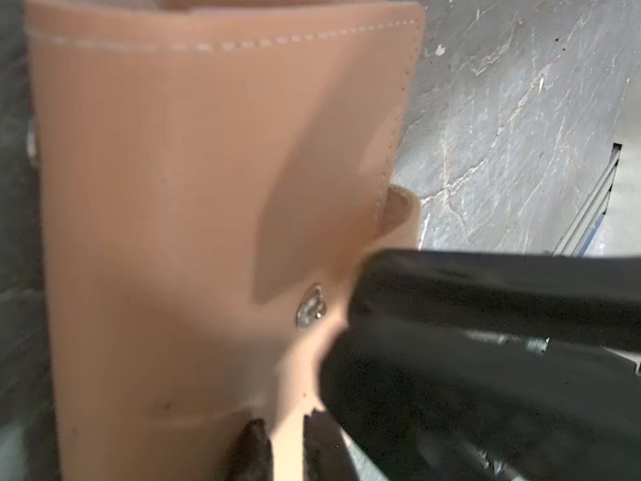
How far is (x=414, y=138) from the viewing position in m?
0.149

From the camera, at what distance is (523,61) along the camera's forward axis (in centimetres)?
21.1

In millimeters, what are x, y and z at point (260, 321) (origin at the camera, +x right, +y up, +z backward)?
(-10, -11, -79)

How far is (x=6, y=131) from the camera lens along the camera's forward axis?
57mm

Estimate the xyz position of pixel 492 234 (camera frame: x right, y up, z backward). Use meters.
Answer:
(0.081, 0.005, -0.247)

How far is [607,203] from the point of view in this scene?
602mm

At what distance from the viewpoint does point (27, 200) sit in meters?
0.063

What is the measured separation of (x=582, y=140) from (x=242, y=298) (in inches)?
14.59

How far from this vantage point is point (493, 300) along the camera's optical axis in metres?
0.069

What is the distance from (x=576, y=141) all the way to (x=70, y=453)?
14.37 inches

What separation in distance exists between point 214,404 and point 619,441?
51 millimetres

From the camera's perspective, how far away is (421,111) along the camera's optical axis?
148mm

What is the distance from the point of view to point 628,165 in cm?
57.0

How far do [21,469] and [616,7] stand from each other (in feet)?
1.327
